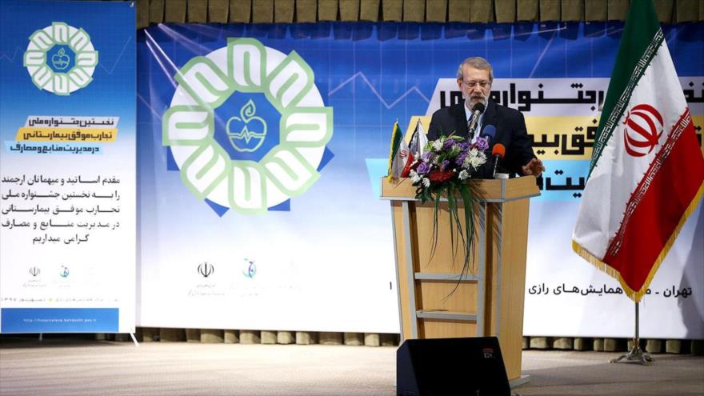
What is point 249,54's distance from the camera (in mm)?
12719

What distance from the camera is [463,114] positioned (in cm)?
938

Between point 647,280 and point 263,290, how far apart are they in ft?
9.37

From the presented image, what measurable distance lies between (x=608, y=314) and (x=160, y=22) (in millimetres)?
3688

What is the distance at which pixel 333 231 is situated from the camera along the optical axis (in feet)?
41.5

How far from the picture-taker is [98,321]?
12477 mm

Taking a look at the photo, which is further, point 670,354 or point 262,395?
point 670,354

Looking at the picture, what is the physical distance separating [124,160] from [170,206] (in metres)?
0.54

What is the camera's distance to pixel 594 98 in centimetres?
1227

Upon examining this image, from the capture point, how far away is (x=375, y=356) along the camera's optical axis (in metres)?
11.9

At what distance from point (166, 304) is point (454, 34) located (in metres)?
2.76

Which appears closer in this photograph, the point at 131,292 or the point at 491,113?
the point at 491,113

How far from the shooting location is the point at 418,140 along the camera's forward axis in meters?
8.77

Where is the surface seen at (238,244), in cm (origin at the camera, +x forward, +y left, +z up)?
(1276, 78, -32)

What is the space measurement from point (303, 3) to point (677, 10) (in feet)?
8.30

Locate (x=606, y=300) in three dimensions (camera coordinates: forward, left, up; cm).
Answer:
(1227, -169, -68)

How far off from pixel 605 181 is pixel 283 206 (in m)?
2.55

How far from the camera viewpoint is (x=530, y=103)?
1234cm

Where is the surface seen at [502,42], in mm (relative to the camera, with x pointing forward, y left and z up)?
(12406, -1015, 1045)

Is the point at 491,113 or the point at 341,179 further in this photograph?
the point at 341,179

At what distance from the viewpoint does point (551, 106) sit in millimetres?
12305
